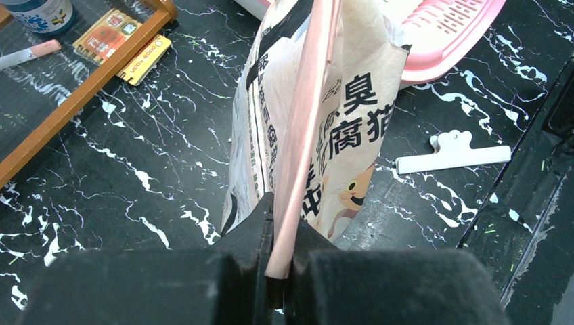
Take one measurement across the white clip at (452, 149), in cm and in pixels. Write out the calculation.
Physical span ≈ 4.5 cm
Edge pixels: (450, 132), (454, 167)
Apparent span = √((454 − 450)² + (167 − 132)²) = 35 px
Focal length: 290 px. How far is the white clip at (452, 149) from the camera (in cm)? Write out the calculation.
Distance = focal length × physical span / apparent span = 290 × 4.5 / 35 = 37.3 cm
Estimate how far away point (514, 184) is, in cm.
36.8
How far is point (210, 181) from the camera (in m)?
0.355
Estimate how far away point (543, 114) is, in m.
0.396
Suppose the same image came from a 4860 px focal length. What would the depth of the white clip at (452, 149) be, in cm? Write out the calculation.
Distance = focal length × physical span / apparent span = 4860 × 4.5 / 35 = 624.9 cm
